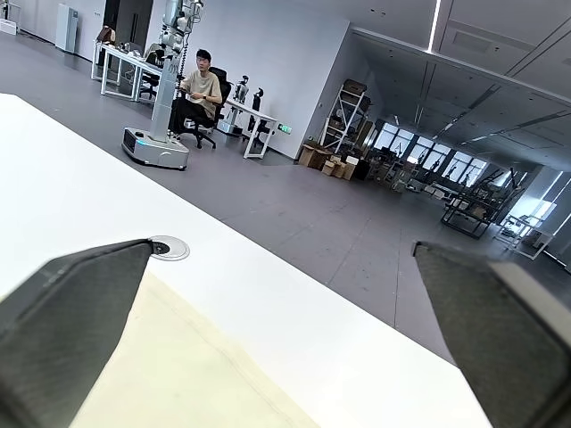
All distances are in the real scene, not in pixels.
Judging from the image, how far is point 532,284 from point 46,213? Roughly is fine. Write numbers in words.
forty-five centimetres

Which is nearer to the camera, would you say: point 551,301 or point 118,317?
point 551,301

Distance, point 551,301 to point 87,391? Roughly is fine. Write numbers in words.
ten centimetres

What depth does the camera see point 532,284 at? Roughly is fine. Write numbers in words.
six centimetres

From this vantage point, how far off is point 46,213? Roughly is fine. Write numbers in words.
thirty-four centimetres

What is the direct line distance between point 118,317 and point 257,333? Roughly is fine. Write numbers in words.
twenty-four centimetres

Could you check which is nearer to the camera, point 257,333 or point 87,391?
point 87,391

